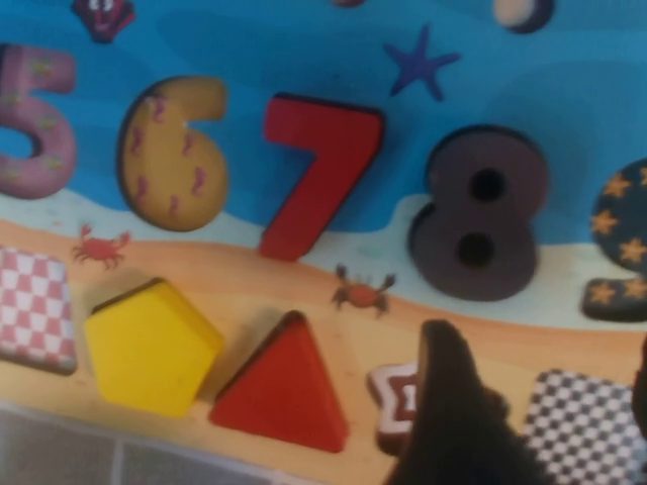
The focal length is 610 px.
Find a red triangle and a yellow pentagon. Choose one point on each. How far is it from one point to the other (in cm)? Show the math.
Red triangle: at (284, 388), depth ≈ 16.0 cm
Yellow pentagon: at (153, 345), depth ≈ 16.0 cm
Gap in the image plane ≈ 3.6 cm
Depth gap = 16.0 - 16.0 = 0.0 cm
Total distance = √(gap in the image plane² + depth gap²) = √(3.6² + 0.0²) = 3.6 cm
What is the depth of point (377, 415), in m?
0.161
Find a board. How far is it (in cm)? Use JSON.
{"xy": [304, 41], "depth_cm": 14.2}
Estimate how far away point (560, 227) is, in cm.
14.2
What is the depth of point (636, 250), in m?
0.140
